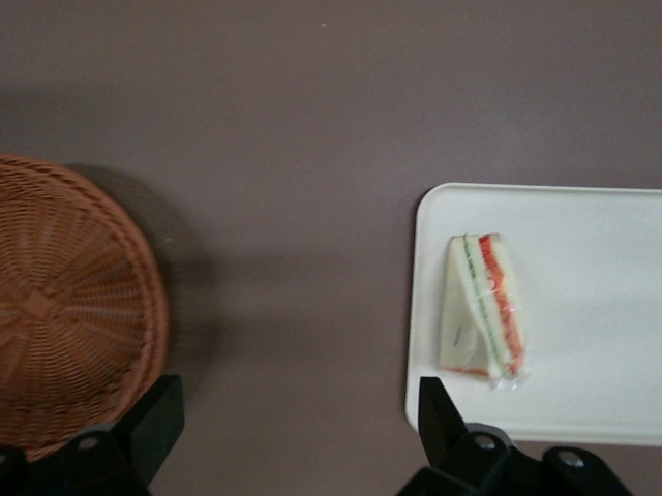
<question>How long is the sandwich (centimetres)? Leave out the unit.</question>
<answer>14.5</answer>
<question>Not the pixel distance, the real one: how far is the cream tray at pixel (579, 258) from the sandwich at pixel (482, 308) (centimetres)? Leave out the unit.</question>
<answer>11.8</answer>
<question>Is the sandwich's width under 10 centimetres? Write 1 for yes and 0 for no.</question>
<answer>1</answer>
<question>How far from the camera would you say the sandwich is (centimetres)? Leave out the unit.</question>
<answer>39.3</answer>
